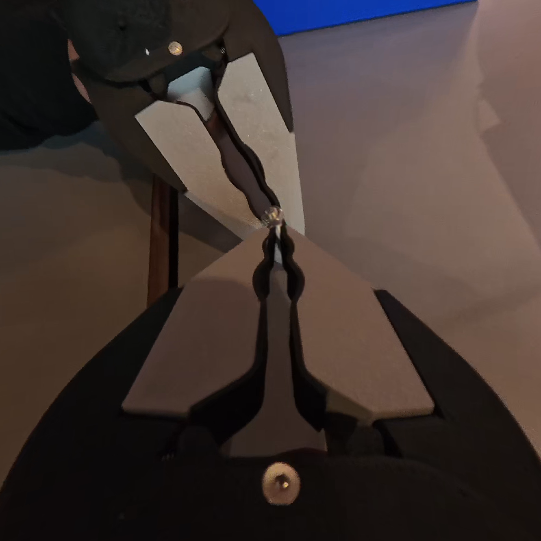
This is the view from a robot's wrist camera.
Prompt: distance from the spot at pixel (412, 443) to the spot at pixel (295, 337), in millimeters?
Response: 32

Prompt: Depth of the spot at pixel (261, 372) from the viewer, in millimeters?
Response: 75

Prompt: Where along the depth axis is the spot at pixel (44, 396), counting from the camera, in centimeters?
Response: 20

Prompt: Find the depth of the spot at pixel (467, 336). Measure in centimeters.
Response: 18

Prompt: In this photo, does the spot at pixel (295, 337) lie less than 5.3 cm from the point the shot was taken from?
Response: Nope.

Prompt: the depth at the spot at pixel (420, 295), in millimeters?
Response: 190

